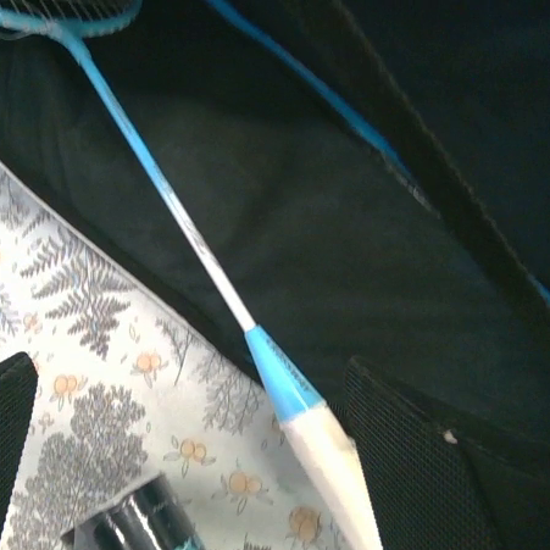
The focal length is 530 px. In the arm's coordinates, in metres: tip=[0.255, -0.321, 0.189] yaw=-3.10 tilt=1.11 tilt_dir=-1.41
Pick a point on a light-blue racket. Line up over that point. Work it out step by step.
Light-blue racket: at (160, 183)
Where the gripper would land: (261, 393)
Gap right in the picture ~ -0.062 m
Gap up in the picture ~ 0.138 m
Picture right, in the arm's axes = (cos(yaw), sin(yaw)) = (cos(-3.10), sin(-3.10)) = (-0.999, -0.042)
Picture up, in the arm's axes = (-sin(yaw), cos(yaw)) = (0.042, -0.999)
Move = gap right * picture right + gap up * picture up = -0.062 * (-0.999, -0.042) + 0.138 * (0.042, -0.999) = (0.068, -0.135) m
Goal = tip + move = (0.255, -0.321) + (0.068, -0.135) = (0.323, -0.456) m
Length of the move = sqrt(0.068**2 + (-0.135)**2) = 0.151 m
Lined up already (within 0.02 m)? 0.151 >= 0.02, so no
